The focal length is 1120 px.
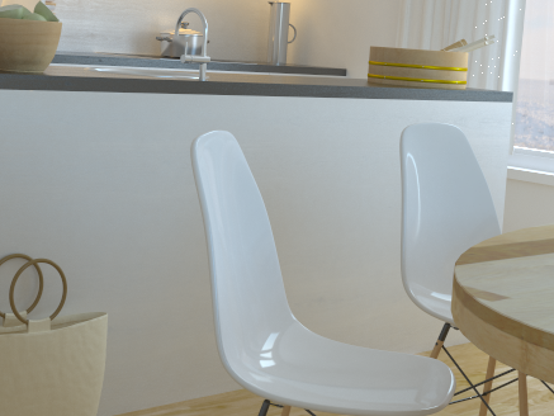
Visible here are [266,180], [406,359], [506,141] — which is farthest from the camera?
[506,141]

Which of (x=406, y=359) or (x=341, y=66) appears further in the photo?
(x=341, y=66)

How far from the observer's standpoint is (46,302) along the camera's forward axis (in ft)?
9.85

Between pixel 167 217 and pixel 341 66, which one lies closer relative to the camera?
pixel 167 217

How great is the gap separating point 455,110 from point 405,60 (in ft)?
0.88

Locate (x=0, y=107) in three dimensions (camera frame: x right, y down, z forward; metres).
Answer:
(-0.70, -0.25, 2.80)

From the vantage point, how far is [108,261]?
10.2 feet

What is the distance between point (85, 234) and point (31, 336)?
1.18ft

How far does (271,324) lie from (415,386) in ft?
1.06

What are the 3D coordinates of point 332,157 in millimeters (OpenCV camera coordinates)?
(181, -165, 3693)

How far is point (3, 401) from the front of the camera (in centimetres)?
279

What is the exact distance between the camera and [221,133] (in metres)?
2.21

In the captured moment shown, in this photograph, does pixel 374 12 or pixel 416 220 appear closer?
pixel 416 220

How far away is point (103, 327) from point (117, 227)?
29 centimetres

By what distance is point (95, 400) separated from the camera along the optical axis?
3011 millimetres

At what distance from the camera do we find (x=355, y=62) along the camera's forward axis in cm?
627

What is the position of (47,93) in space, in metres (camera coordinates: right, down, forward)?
(-0.60, -0.30, 2.89)

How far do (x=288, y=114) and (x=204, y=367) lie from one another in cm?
81

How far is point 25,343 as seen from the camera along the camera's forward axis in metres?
2.81

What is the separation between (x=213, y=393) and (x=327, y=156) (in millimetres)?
831

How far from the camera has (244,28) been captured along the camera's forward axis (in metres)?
6.52

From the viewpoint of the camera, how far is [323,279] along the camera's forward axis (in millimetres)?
3754

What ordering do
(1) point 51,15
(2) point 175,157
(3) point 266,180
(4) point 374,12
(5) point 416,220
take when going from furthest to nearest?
(4) point 374,12
(3) point 266,180
(2) point 175,157
(1) point 51,15
(5) point 416,220
